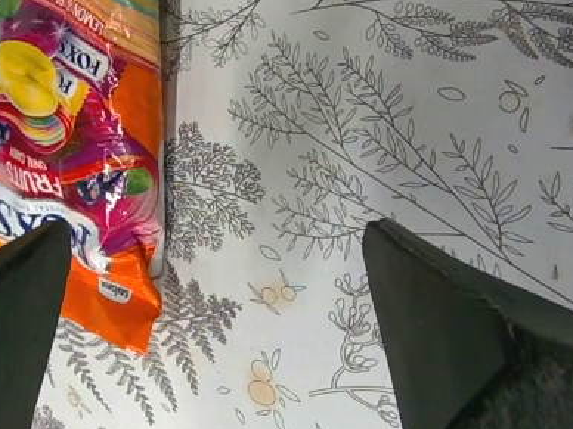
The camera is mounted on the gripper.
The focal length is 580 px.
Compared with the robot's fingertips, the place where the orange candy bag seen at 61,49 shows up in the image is higher.
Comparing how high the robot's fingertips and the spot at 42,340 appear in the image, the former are higher.
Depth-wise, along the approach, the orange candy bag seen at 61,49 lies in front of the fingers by 4in.
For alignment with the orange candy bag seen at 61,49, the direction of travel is left.
